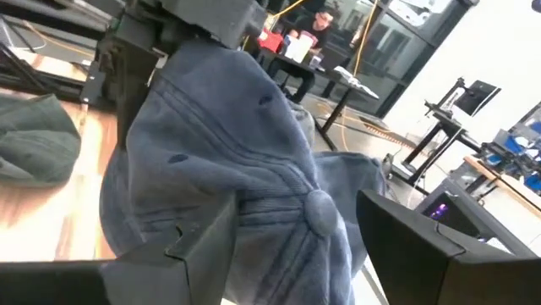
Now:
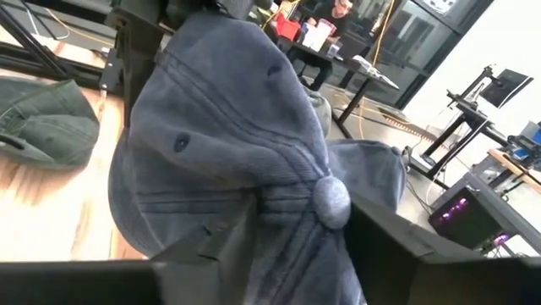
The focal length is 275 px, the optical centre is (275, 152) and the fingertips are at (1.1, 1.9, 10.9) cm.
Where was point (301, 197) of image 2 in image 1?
[294, 208]
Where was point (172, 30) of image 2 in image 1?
[164, 53]
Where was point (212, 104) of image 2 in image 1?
[207, 129]
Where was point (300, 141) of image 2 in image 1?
[291, 160]
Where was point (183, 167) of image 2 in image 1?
[178, 188]
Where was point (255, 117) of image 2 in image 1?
[248, 141]
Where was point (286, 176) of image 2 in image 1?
[278, 190]
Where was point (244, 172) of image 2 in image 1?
[237, 188]
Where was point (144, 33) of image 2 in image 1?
[139, 59]
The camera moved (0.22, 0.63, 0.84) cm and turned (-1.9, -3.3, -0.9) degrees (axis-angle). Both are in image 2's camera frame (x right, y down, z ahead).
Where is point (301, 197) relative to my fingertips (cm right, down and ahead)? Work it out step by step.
Match in image 1: (294, 208)
Lens distortion: small
Without the rotation = (294, 208) rotated by (1.9, 3.3, 0.9) degrees = (309, 199)
Parallax in x = 309 - 301 = 8 px, too small to triangulate
Depth ≈ 10.3 cm
Right of the camera = (x - centre x) · depth / focal length = (301 - 275) · 10.3 / 275 = 1.0 cm
Down from the camera = (y - centre y) · depth / focal length = (197 - 152) · 10.3 / 275 = 1.7 cm
Offset = (right, down, depth) - fingertips = (1.0, 1.7, 10.3) - (1.1, 1.9, 10.9) = (-0.1, -0.2, -0.6) cm
Between the fingers? yes
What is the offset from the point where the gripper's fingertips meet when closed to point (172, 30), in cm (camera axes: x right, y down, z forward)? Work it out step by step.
Match in image 1: (164, 53)
Lens distortion: small
Without the rotation = (164, 53) rotated by (1.9, 3.3, 0.9) degrees = (182, 43)
Parallax in y = 43 - 30 = 13 px
Pixels from centre = 43 - 152 = -109 px
Depth = (focal length · move down - pixels from centre · move ahead) / parallax = (275 · 0.63 - (-109) · 0.84) / 13 = (173.25 - (-91.56)) / 13 = 264.81 / 13 = 20.4 cm
Right of the camera ≈ -7.7 cm
Down from the camera ≈ -9.2 cm
Offset = (right, down, depth) - fingertips = (-7.7, -9.2, 20.4) - (1.1, 1.9, 10.9) = (-8.8, -11.1, 9.5) cm
Between the fingers? no
